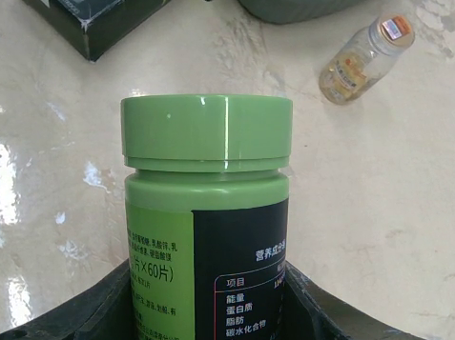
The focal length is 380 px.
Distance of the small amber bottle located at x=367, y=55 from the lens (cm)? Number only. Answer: 35.1
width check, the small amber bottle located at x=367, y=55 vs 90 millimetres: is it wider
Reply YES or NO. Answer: NO
